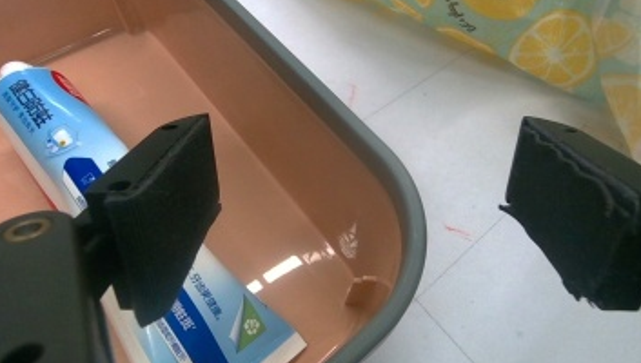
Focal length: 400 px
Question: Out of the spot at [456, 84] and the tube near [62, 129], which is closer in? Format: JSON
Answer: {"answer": "tube near [62, 129]"}

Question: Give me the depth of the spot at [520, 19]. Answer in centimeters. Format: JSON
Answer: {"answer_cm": 21.9}

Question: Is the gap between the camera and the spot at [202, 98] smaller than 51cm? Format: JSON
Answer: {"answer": true}

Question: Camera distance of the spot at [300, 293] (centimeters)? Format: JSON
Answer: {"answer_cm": 17.9}

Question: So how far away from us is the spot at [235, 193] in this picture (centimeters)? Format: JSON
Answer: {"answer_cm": 20.4}

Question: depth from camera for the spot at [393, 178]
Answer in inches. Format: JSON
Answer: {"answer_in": 4.3}

